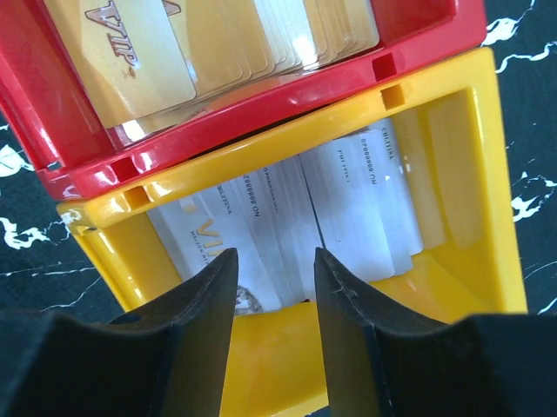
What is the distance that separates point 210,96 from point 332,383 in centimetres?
13.4

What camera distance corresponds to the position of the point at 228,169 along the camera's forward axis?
111 mm

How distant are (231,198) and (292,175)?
0.03m

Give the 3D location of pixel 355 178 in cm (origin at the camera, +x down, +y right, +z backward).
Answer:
(-1.7, 4.0, -17.6)

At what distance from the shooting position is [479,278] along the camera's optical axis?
15.0cm

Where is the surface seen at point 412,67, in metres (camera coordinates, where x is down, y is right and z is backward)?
(-0.046, 0.042, -0.107)

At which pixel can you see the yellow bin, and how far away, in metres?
[487,216], 0.127 metres

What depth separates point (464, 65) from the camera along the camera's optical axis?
0.350 feet

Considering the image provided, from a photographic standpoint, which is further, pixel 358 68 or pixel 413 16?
pixel 413 16

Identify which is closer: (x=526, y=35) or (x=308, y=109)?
(x=308, y=109)

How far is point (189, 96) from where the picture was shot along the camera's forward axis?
0.542 feet

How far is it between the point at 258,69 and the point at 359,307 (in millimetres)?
120

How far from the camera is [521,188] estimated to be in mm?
207

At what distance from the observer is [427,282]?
18.3 centimetres

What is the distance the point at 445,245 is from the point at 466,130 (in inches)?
2.99

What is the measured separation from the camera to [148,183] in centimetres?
11.0

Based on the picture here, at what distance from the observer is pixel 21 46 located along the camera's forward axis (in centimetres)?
13.7

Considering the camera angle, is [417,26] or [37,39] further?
[37,39]
